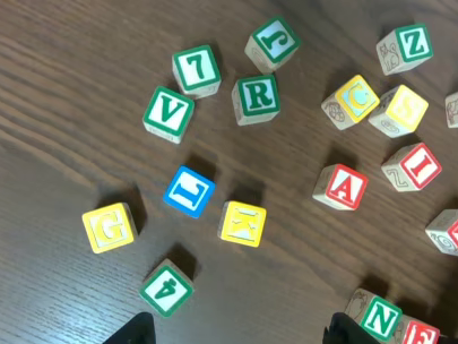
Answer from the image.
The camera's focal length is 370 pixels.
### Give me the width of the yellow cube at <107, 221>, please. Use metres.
0.032m

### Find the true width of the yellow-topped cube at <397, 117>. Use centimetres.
3.6cm

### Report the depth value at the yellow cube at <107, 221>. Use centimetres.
26.3cm

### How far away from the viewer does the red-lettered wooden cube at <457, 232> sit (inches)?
12.2in

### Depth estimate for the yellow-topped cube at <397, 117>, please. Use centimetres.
30.1cm

